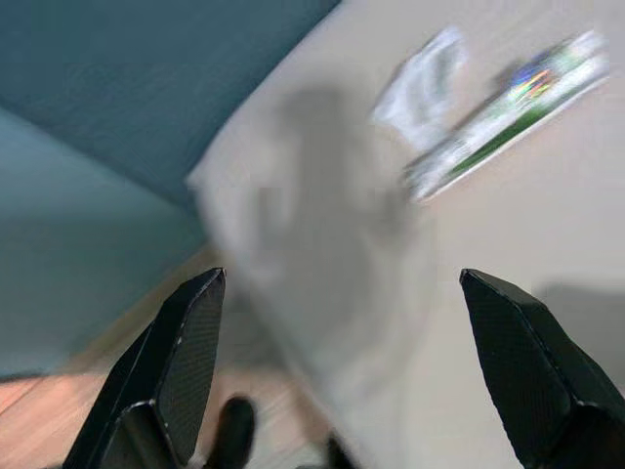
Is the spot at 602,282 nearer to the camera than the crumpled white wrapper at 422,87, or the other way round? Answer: The spot at 602,282.
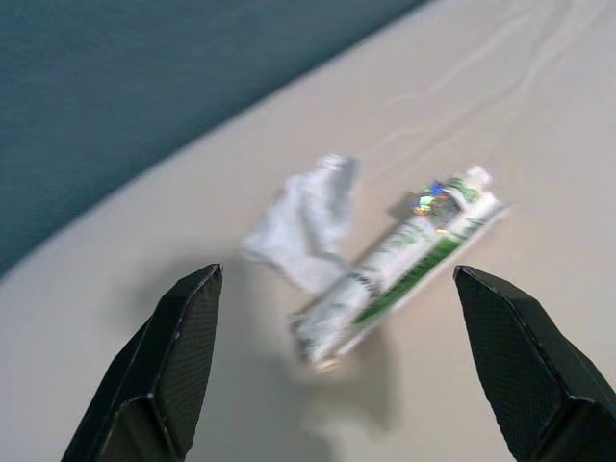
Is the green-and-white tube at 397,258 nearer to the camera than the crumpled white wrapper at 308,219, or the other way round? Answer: The green-and-white tube.
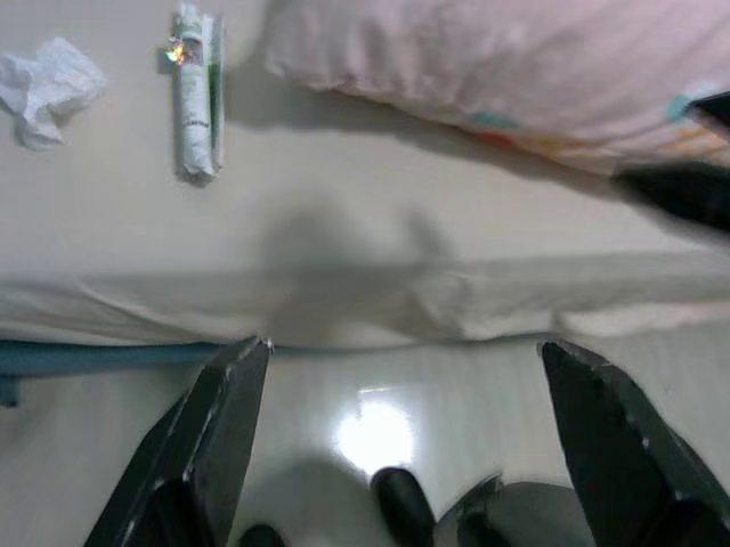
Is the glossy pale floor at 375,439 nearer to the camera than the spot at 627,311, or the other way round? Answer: The spot at 627,311.
